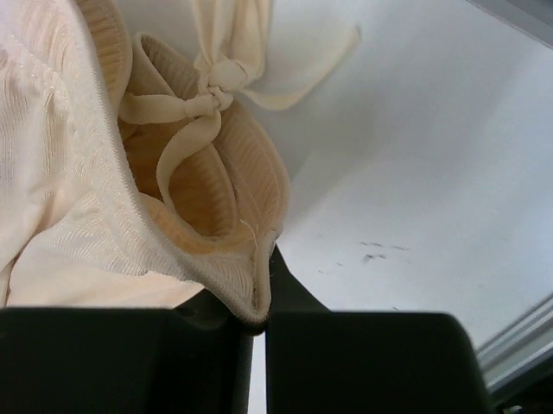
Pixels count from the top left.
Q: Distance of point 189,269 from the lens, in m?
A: about 0.089 m
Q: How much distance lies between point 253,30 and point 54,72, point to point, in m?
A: about 0.099 m
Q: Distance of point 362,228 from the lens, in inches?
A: about 8.6 in
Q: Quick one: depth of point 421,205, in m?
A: about 0.206 m
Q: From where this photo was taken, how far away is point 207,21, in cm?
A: about 15.9 cm
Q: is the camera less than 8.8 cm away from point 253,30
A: no
